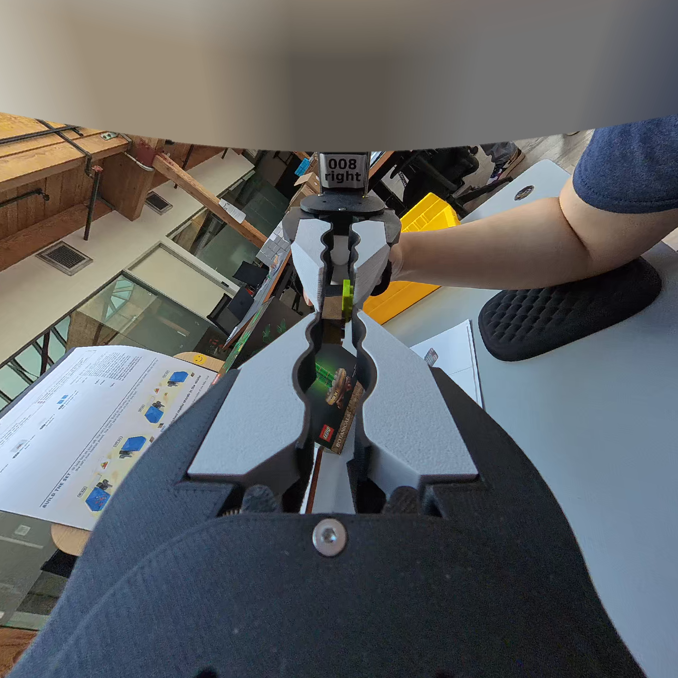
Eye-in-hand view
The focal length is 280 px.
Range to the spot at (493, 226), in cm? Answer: I'd say 31.7 cm.
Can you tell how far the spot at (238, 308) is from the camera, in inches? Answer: Looks like 112.8 in.
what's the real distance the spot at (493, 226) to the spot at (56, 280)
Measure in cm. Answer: About 514.8 cm.
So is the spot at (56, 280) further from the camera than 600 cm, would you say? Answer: No
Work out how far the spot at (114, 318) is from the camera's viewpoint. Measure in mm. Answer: 4026 mm, roughly.
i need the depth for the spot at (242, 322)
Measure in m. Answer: 2.753 m, roughly.
